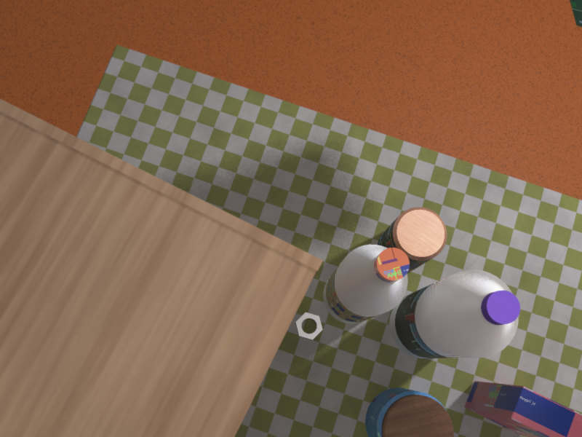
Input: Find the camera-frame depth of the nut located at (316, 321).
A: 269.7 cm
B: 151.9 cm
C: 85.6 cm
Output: C
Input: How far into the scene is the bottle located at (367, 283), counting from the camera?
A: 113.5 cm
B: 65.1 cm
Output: B
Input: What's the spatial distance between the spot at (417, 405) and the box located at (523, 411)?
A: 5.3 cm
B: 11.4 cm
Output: B
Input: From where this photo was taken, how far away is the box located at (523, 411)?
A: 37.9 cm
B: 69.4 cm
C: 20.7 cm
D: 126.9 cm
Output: B
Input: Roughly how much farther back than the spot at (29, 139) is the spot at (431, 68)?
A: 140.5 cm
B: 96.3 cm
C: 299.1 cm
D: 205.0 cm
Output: A
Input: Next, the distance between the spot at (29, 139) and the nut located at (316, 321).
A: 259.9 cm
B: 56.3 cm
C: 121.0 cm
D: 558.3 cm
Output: B
